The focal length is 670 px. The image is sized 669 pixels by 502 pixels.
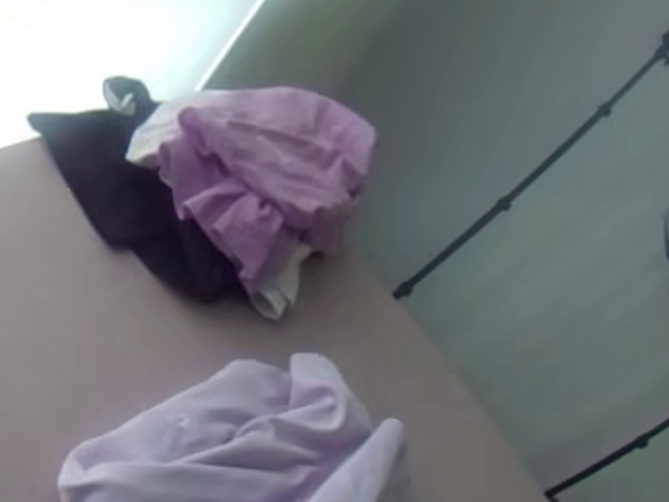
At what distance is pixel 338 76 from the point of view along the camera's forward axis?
199.1 centimetres

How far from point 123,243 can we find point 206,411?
187 millimetres

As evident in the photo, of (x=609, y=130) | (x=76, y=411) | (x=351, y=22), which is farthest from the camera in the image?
(x=609, y=130)

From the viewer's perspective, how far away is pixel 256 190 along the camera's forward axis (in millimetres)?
608

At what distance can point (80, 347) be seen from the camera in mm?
472

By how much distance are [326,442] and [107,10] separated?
0.568 metres

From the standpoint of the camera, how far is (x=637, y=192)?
1.855 meters

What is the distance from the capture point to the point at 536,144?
189.6cm

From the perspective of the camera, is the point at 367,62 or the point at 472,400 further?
the point at 367,62

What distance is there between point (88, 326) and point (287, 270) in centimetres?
22.8

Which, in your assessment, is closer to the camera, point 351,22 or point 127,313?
point 127,313

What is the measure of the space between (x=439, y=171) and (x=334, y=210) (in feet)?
4.761

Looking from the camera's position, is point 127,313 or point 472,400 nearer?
point 127,313

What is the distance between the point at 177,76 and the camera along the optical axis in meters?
1.054

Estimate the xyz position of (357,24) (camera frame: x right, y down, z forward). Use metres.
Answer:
(0.094, -0.586, 1.695)

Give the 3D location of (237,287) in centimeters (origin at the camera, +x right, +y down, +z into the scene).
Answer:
(-9.0, 3.4, 61.6)

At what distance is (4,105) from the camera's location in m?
0.705

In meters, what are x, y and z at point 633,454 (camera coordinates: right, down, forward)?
(1.023, 0.583, 1.968)

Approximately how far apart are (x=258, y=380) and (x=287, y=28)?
3.085 feet

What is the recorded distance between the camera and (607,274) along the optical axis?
195.6 cm

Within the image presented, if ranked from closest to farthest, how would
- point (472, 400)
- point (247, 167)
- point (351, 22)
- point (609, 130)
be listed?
1. point (247, 167)
2. point (472, 400)
3. point (351, 22)
4. point (609, 130)

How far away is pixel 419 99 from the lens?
6.697 ft

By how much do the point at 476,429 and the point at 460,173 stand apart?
1346 millimetres
